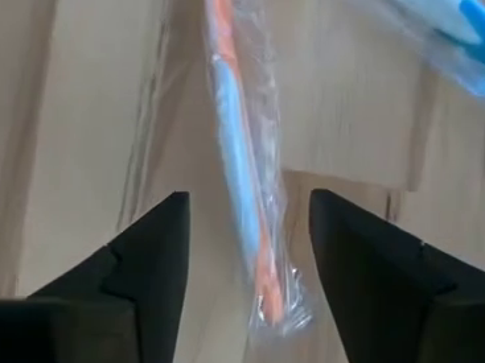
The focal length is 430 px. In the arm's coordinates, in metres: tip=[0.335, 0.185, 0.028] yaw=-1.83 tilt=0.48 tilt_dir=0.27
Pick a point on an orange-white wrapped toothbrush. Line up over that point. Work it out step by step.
Orange-white wrapped toothbrush: pixel (234, 120)
Spot straight below the gripper: (272, 194)
Error right in the image ≈ -0.011 m
Error up in the image ≈ 0.023 m
Image right, in the arm's axes = (cos(yaw), sin(yaw)) = (cos(-1.83), sin(-1.83)) = (-0.256, -0.967)
Image up, in the arm's axes = (-sin(yaw), cos(yaw)) = (0.967, -0.256)
Move = error right × image right + error up × image up = -0.011 × (-0.256, -0.967) + 0.023 × (0.967, -0.256) = (0.025, 0.005) m
Goal = tip + move = (0.335, 0.185) + (0.025, 0.005) = (0.360, 0.190) m
Length of the move = √(0.025² + 0.005²) = 0.025 m
Lined up to begin with (within 0.02 m)? 0.025 ≥ 0.02, so no
